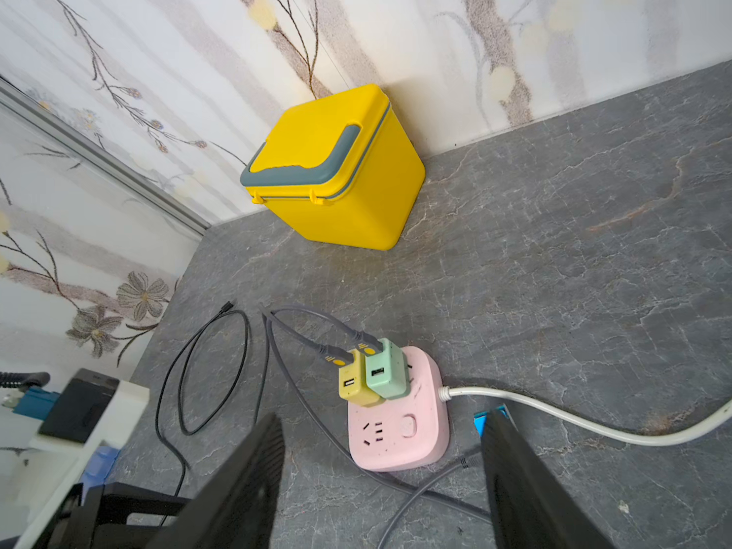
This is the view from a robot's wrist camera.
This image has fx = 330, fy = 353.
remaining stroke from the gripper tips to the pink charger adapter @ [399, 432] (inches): 5.4
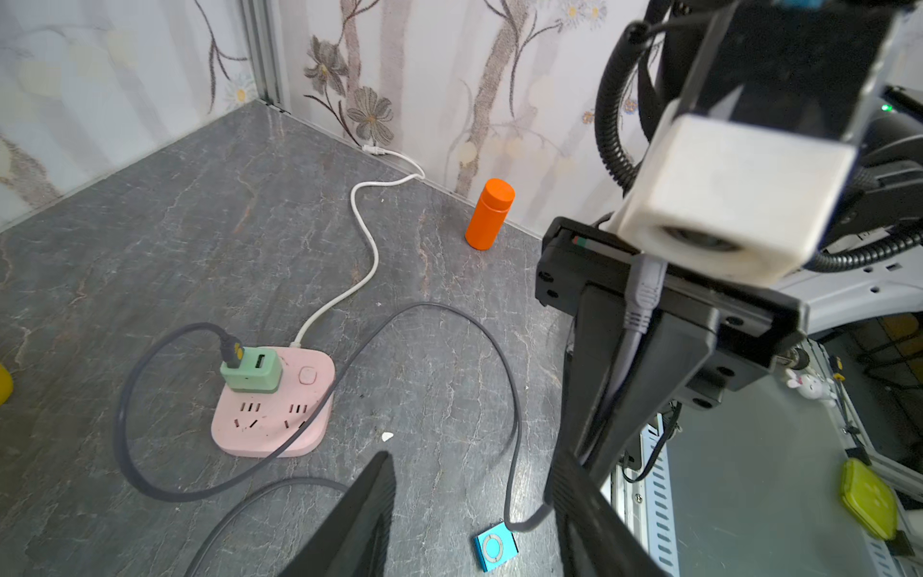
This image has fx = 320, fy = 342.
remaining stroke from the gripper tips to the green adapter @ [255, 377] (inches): 6.4
